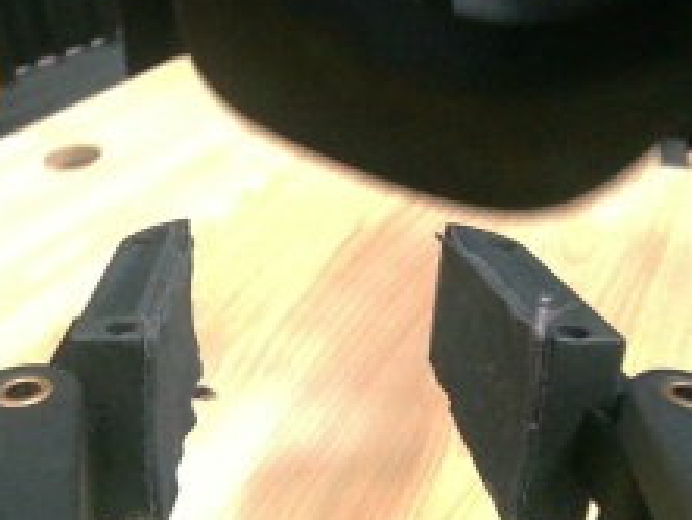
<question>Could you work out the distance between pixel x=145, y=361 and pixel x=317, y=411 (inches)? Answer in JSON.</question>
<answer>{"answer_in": 10.5}</answer>
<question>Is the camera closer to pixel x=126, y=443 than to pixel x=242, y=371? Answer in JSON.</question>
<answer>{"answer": true}</answer>
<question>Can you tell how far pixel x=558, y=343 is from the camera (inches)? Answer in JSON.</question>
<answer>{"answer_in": 3.0}</answer>
